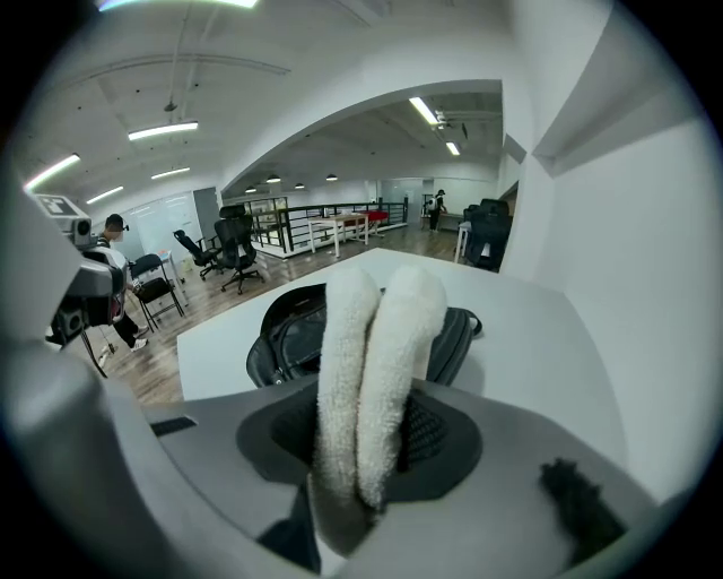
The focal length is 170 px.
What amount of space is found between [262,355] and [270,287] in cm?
229.4

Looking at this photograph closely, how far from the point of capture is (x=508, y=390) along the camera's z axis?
216mm

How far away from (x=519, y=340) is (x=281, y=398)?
0.47 metres

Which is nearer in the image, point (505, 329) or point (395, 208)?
point (505, 329)

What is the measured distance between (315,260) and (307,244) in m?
1.14

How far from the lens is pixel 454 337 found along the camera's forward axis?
0.19 metres

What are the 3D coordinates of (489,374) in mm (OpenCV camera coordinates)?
(228, 150, 251)

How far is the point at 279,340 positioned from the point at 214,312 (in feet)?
7.34

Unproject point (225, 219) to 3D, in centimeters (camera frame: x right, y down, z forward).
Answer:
(-168.8, -88.5, 161.8)

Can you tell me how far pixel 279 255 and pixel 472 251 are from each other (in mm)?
3514

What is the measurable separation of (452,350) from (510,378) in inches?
7.92

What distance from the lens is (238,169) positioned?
316.3 cm

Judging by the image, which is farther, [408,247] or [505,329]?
[408,247]

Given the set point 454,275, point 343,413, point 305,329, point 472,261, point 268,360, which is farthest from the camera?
point 472,261

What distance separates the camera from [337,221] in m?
3.02

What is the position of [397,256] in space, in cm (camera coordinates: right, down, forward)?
(16.6, -19.1, 85.5)

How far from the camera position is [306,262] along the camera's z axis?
9.945 ft

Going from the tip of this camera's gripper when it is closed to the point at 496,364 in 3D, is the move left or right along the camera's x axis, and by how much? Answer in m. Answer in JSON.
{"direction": "right", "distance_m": 0.263}

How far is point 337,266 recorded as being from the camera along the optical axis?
73.8cm

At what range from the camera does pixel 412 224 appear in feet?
18.49

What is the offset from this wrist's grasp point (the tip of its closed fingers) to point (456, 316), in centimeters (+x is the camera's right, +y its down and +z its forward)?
(14.2, -1.9, 12.4)

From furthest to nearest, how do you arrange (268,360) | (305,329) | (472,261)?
(472,261) > (305,329) > (268,360)

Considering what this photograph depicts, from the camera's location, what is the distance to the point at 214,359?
0.28m

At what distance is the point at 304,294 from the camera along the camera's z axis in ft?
1.27

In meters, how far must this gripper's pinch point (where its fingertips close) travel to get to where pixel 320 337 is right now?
0.17

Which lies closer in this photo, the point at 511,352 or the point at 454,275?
the point at 511,352

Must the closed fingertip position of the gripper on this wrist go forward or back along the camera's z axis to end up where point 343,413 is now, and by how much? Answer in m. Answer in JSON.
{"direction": "back", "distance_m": 0.039}
